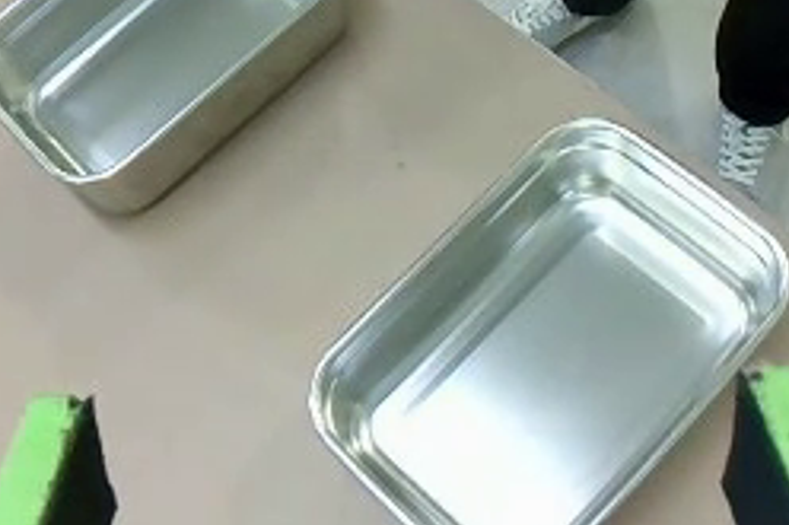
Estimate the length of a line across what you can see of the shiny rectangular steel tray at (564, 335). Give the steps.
True size ≈ 18.9 cm
Opposite edges: (392, 509), (709, 192)
Size in the image = √((709 - 392)² + (509 - 192)²) = 448 px
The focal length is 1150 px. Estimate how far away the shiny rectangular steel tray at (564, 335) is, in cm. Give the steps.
Distance from the camera = focal length · true size / size in the image = 1150 · 18.9 / 448 = 48.5 cm
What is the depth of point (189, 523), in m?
0.487
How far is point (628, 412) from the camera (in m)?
0.478
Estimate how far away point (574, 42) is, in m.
1.614
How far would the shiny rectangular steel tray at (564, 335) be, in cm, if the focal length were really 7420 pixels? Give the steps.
Distance from the camera = focal length · true size / size in the image = 7420 · 18.9 / 448 = 313.0 cm
